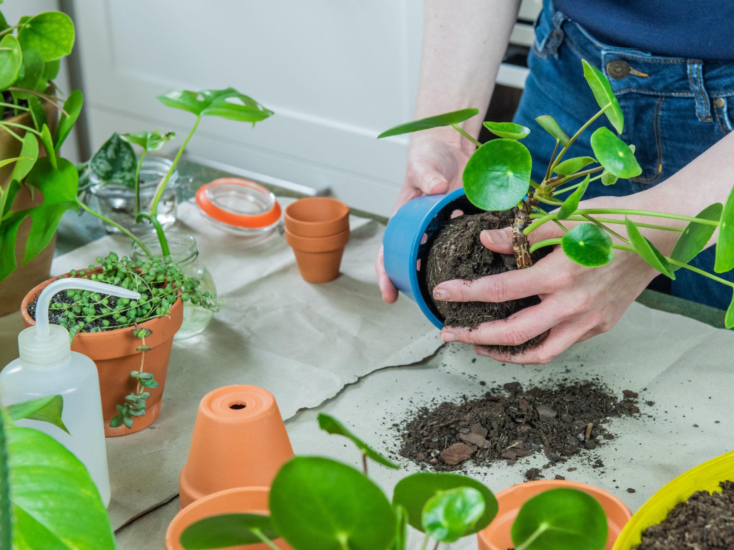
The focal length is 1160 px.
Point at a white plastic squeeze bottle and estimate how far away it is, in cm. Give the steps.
Location: (64, 380)
Endpoints: (45, 288), (105, 504)
Size in the image = √((105 - 45)² + (504 - 288)²) = 224 px
Real size ≈ 14.9 cm
Depth = focal length × real size / size in the image = 1160 × 14.9 / 224 = 77.2 cm
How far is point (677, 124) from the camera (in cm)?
110.2
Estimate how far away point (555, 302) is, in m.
0.893
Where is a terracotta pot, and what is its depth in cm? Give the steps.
Location: (124, 361)
Endpoints: (39, 284), (160, 394)
Size in the image = √((160 - 39)² + (394 - 284)²) = 164 px
Real size ≈ 12.6 cm
Depth = focal length × real size / size in the image = 1160 × 12.6 / 164 = 89.1 cm
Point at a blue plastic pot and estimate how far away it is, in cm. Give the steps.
Location: (413, 247)
Endpoints: (406, 296), (431, 196)
Size in the image = √((431 - 406)² + (296 - 196)²) = 103 px
Real size ≈ 8.5 cm
Depth = focal length × real size / size in the image = 1160 × 8.5 / 103 = 95.7 cm
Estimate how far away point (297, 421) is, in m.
0.929
